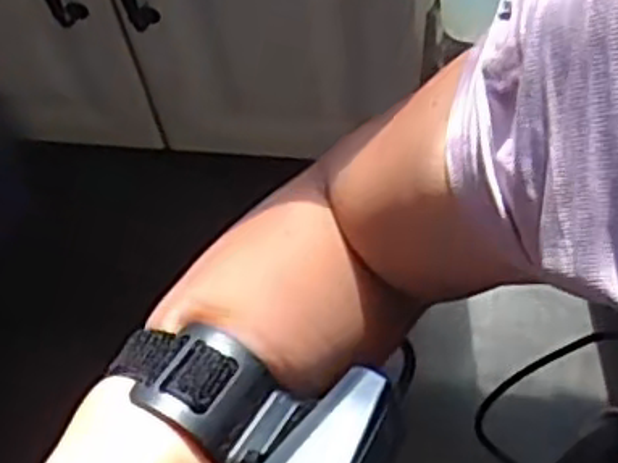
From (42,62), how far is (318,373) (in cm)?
61.1

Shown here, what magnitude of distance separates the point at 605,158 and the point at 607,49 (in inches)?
1.04

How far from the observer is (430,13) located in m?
1.112

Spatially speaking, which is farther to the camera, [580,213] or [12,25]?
[12,25]

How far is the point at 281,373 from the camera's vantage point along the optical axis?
1.115 ft

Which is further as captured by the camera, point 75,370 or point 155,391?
point 75,370

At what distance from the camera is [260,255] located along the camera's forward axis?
35.0cm

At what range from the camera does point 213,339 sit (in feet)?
1.093

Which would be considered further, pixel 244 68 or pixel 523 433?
pixel 244 68

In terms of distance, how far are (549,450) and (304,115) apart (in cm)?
38.7

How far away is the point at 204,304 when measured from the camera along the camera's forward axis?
345mm

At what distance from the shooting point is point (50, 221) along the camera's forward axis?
934 mm

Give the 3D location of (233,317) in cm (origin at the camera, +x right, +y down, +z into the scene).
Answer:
(-2.6, 3.0, 34.0)

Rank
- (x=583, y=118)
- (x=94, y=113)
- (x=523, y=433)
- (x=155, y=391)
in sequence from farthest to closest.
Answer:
1. (x=94, y=113)
2. (x=523, y=433)
3. (x=155, y=391)
4. (x=583, y=118)

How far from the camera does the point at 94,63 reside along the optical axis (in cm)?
86.0

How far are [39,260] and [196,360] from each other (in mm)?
663

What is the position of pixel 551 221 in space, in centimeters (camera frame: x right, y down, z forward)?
(6.3, -0.3, 23.9)

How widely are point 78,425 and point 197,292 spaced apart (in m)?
0.699

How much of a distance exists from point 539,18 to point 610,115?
3.9cm

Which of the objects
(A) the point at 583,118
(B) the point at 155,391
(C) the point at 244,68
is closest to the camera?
(A) the point at 583,118

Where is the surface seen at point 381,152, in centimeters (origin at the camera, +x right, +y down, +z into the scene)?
(2.6, -2.9, 33.6)

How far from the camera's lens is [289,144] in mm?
908

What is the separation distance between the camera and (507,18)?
257mm
